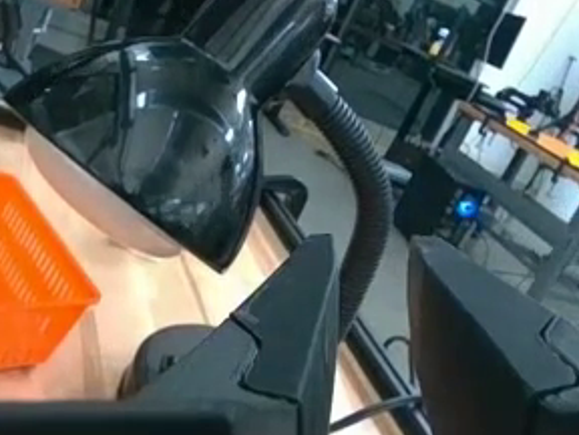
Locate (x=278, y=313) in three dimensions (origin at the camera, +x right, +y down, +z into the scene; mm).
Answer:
(-1, 11, 77)

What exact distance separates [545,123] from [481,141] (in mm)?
393

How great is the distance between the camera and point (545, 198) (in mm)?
3361

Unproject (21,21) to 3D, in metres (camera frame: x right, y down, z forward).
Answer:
(-0.277, -0.203, 0.672)

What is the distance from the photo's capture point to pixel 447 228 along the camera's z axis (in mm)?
3413

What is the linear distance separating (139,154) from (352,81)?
13.552 feet

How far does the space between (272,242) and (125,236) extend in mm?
421

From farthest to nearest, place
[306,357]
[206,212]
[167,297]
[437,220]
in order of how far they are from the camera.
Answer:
[437,220], [167,297], [206,212], [306,357]

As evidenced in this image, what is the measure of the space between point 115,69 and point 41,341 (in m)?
0.181

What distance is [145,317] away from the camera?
19.47 inches

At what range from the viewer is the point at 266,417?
0.151ft

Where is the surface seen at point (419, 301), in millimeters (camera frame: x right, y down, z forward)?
(19, 12, 95)

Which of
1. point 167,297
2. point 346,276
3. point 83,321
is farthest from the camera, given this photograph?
point 167,297

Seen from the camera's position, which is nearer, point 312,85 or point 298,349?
point 298,349

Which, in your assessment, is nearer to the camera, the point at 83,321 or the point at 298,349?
the point at 298,349

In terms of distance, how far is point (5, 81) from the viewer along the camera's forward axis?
2.246 ft

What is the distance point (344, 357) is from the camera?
1.847ft

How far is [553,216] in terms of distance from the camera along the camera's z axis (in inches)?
126.48

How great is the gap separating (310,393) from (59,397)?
1.168 ft

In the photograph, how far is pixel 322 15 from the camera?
0.319 m

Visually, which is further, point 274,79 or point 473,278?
point 274,79

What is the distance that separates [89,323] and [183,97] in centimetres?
22.7

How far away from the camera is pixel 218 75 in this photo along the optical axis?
297 mm
